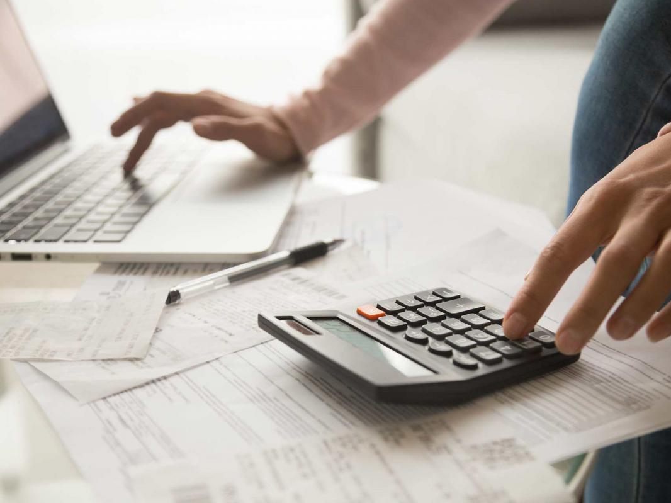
Given the black calculator at (420, 346) and the pen at (250, 271), return the one farther from the camera.
The pen

Given the spot at pixel (9, 256) and the spot at pixel (637, 179), return the one farther from the camera.
The spot at pixel (9, 256)

Estimate how far from the lens the spot at pixel (656, 350) is.
About 58.1 centimetres

If I drew a straight line from the pen at (250, 271) to the black calculator at (420, 346), how long would it be?
About 18.6 centimetres

